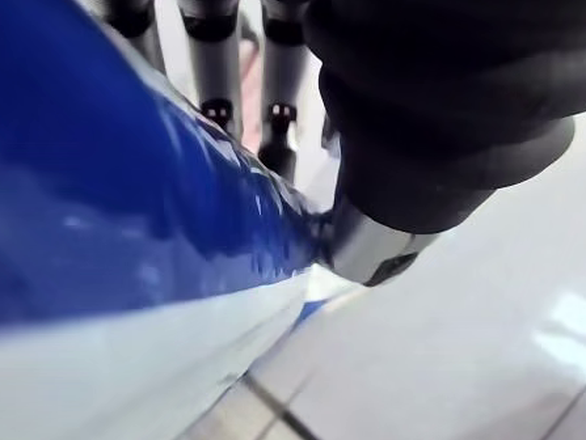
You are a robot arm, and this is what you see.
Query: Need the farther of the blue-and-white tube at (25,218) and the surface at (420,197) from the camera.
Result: Probably the surface at (420,197).
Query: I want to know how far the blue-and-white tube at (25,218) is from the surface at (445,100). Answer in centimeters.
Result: ~7cm
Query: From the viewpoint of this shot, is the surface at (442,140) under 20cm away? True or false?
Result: true
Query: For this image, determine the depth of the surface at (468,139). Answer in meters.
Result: Depth: 0.07m.
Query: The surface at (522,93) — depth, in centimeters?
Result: The surface at (522,93) sits about 6cm away.
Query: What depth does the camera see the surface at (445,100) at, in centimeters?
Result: The surface at (445,100) sits about 7cm away.
